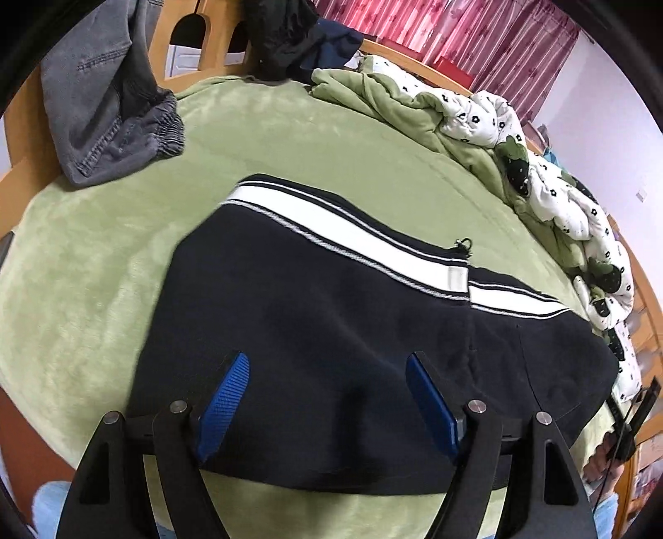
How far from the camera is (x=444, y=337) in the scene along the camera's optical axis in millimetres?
196

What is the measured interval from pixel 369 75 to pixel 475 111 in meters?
0.349

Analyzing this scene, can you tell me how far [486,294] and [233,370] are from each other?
1.025ft

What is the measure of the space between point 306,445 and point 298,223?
16.7cm

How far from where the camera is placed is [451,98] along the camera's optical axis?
544mm

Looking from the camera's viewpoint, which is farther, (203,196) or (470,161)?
(470,161)

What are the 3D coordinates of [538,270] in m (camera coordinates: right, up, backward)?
(0.542, 0.043, -0.487)

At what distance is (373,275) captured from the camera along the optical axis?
0.214m

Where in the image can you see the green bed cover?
[103,257]

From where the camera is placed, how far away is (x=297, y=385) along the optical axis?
14.8 cm

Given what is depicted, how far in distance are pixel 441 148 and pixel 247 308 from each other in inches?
30.45

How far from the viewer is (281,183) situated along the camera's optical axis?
0.223 metres

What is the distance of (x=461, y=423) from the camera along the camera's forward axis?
0.064 meters

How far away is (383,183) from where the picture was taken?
1.285ft

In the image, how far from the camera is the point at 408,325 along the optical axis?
19.7 cm

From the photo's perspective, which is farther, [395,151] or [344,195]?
[395,151]

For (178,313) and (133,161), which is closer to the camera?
(178,313)

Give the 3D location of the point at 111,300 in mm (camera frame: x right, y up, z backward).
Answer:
(-169, -10, -145)
